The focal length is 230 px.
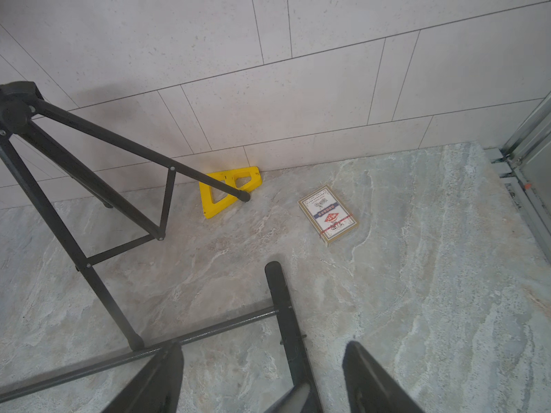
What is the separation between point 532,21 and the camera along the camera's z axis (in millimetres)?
318

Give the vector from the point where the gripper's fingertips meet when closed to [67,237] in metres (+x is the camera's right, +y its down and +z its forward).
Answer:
(-0.233, -0.022, 0.156)

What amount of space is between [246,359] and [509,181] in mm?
506

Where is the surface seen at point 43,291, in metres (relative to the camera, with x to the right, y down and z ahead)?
(-0.472, 0.160, 0.430)

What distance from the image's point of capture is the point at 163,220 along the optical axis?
39.7cm

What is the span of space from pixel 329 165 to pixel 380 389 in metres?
0.444

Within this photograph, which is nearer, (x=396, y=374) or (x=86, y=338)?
(x=396, y=374)

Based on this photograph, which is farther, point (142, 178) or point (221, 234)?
point (142, 178)

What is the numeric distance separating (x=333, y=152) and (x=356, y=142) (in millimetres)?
46

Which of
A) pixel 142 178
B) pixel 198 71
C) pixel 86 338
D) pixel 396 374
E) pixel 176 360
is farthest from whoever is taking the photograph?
pixel 142 178

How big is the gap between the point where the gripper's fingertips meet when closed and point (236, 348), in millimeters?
287

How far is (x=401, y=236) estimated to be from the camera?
389 millimetres

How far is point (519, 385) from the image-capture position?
280mm

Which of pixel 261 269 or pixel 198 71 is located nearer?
pixel 198 71

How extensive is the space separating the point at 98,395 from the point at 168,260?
0.214 meters

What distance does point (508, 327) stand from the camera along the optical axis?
30.9 cm

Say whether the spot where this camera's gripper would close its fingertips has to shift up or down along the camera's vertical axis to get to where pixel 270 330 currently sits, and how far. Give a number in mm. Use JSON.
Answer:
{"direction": "down", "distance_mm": 120}

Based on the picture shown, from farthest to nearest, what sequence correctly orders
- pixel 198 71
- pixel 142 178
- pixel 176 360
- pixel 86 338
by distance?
1. pixel 142 178
2. pixel 86 338
3. pixel 198 71
4. pixel 176 360

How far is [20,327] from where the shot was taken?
39.9cm

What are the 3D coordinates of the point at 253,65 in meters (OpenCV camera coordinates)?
(-0.033, -0.185, 0.337)

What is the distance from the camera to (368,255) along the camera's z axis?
38.3 centimetres

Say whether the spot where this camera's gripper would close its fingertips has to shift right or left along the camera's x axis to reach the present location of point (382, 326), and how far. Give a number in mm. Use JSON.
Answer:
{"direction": "right", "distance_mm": 156}

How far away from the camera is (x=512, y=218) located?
369 mm

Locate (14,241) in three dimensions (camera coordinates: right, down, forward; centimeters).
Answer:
(-62.6, 7.8, 50.7)

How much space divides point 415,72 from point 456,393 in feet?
1.305

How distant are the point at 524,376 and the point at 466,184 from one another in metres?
0.256

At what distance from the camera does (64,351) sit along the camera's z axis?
1.194ft
